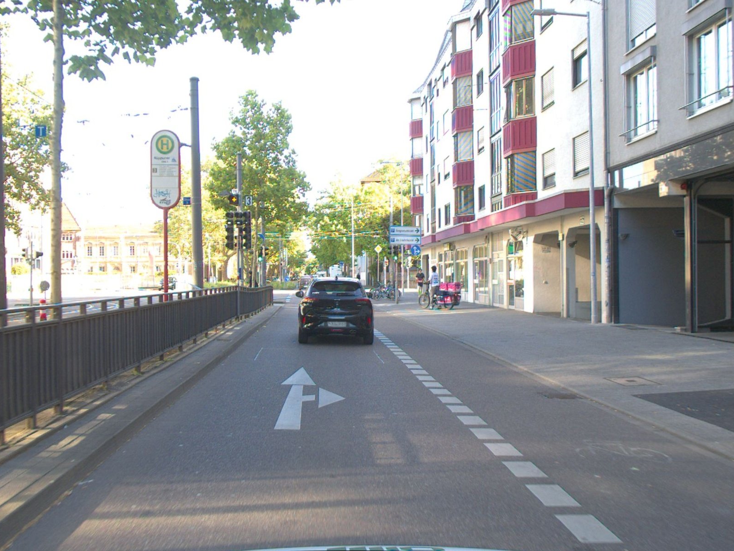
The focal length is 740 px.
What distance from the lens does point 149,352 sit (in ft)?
32.7

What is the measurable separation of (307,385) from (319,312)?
5.55 metres

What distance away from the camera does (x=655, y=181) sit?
61.6ft

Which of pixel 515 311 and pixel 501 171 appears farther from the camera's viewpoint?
pixel 501 171

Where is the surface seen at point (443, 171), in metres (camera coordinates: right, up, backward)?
(4.95, 6.36, -47.94)

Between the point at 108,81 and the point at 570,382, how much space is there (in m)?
7.46

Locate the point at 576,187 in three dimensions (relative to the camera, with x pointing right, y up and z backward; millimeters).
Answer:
(6860, 2771, -24488)

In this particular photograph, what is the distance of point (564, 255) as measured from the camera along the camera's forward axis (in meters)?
25.7

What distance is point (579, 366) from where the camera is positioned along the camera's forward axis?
41.2 feet

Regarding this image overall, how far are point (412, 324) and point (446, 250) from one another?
24157mm

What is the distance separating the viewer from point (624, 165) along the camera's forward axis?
20.7 metres

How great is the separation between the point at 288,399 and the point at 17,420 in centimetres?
378

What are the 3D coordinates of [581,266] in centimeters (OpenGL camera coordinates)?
(842, 35, -2936)

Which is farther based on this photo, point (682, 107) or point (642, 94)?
point (642, 94)

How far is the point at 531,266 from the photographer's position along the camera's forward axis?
29.5 meters

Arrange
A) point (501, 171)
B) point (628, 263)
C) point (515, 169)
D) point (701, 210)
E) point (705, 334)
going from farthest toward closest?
point (501, 171)
point (515, 169)
point (628, 263)
point (701, 210)
point (705, 334)

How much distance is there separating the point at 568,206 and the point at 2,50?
60.0ft

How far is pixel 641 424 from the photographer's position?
26.3 ft

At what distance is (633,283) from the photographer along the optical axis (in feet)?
70.9

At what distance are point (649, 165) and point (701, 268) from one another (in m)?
2.80

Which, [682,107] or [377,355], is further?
[682,107]

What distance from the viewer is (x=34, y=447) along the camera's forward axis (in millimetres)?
5599

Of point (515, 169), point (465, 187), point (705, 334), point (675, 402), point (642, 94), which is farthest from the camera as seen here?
point (465, 187)
